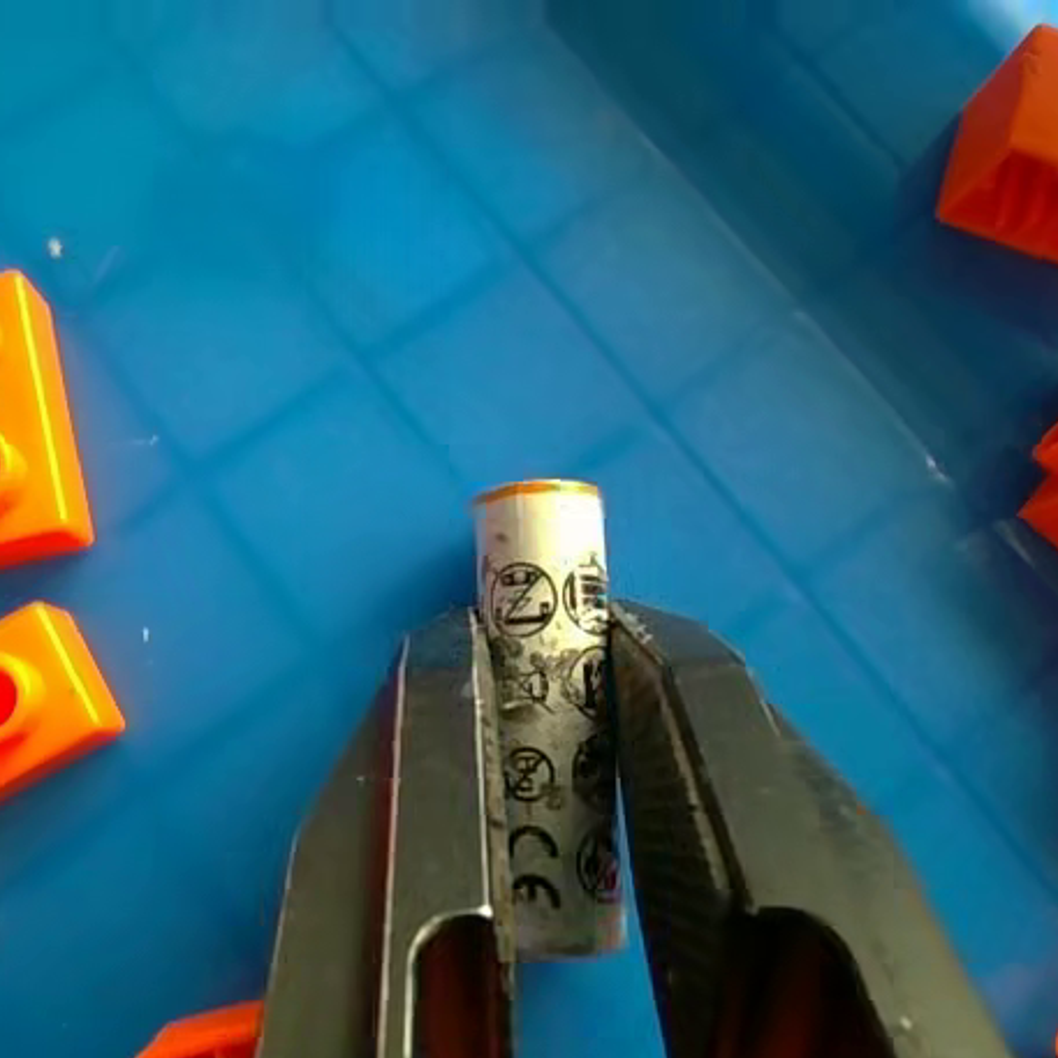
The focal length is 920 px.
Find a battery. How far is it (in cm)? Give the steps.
Pixel: (538, 545)
Opposite edges: (536, 480), (562, 954)
Apparent size = sqrt((562 - 536)**2 + (954 - 480)**2) = 475 px
Physical size ~ 4.6 cm
Distance from the camera = focal length * physical size / apparent size = 920 * 4.6 / 475 = 8.9 cm
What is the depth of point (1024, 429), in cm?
11.3
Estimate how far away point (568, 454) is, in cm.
11.2
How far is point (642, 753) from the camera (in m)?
0.080
